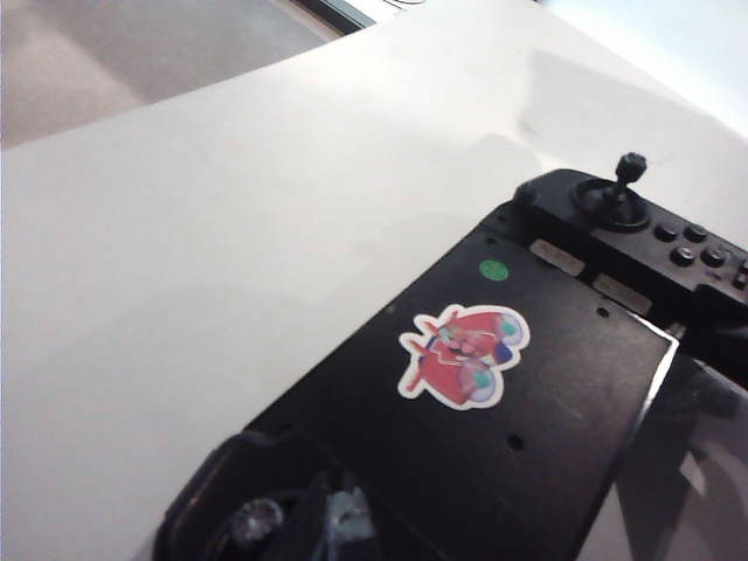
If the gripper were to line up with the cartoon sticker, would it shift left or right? right
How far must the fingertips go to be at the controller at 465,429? around 5.8 cm
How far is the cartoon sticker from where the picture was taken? around 16.1 cm
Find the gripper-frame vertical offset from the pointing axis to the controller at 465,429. down 2.5 cm
